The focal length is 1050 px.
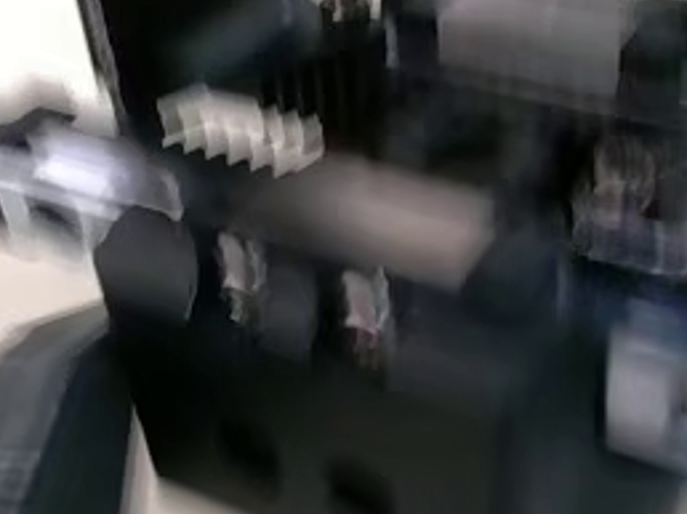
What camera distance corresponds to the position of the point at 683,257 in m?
0.069

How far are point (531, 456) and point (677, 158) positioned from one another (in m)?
0.028

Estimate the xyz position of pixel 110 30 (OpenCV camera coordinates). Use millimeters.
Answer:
(-18, -18, 84)

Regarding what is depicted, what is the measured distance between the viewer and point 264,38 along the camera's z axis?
9.3cm

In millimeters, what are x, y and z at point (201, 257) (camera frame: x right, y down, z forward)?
(-10, 0, 73)

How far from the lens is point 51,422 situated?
7.2 cm

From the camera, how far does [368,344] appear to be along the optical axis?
68 mm

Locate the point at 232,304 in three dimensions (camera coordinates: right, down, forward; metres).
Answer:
(-0.008, 0.003, 0.073)

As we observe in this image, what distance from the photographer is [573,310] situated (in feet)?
0.217

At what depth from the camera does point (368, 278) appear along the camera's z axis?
67mm

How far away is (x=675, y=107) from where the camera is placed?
0.279 ft

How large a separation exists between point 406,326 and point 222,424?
2.1cm

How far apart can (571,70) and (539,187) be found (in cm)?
1.2

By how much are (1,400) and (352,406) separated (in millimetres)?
25

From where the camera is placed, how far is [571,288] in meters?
0.067

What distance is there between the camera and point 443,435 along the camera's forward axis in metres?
0.068
